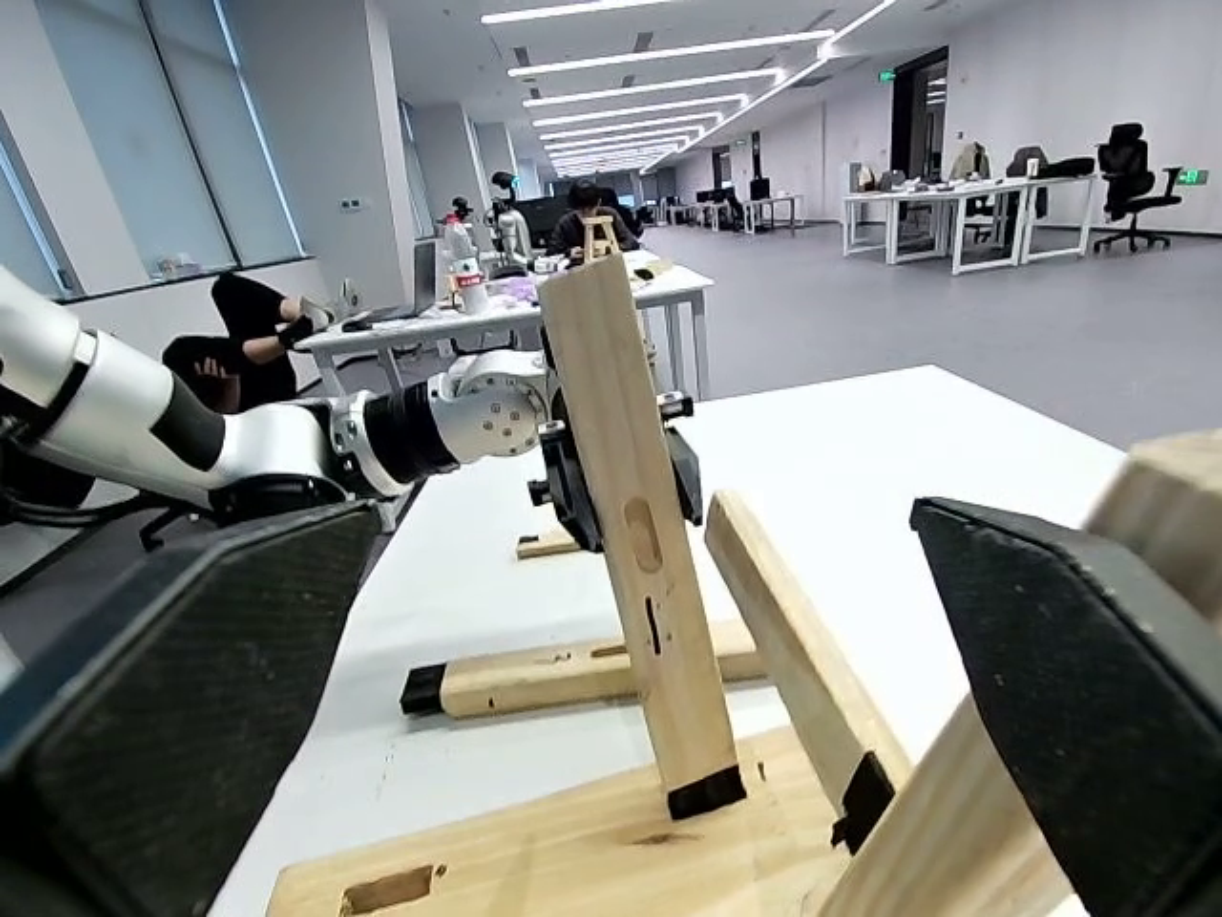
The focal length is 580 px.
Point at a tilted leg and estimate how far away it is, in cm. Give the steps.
Location: (631, 554)
Endpoints: (577, 270), (711, 809)
Size in the image = √((711 − 577)² + (809 − 270)²) = 555 px
Physical size ≈ 23.6 cm
Distance from the camera = focal length × physical size / size in the image = 580 × 23.6 / 555 = 24.7 cm
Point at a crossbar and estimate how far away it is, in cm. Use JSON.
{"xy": [793, 652], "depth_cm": 18.6}
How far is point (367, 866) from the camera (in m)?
0.251
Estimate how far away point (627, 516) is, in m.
0.235
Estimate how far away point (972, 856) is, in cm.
11.1
